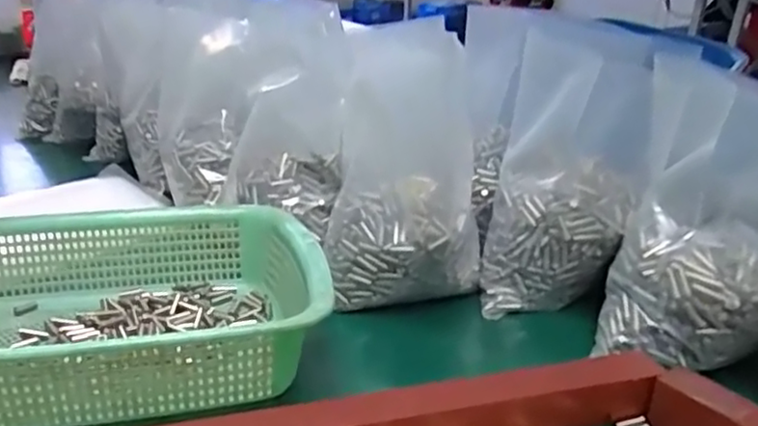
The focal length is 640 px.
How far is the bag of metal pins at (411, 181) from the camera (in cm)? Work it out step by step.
Opposite edges: (390, 23), (407, 302)
True span ≈ 23.8 cm
Span in the image = sqrt((407 - 390)^2 + (302 - 23)^2) = 280 px
Distance from the camera = focal length * true span / span in the image = 640 * 23.8 / 280 = 54.4 cm
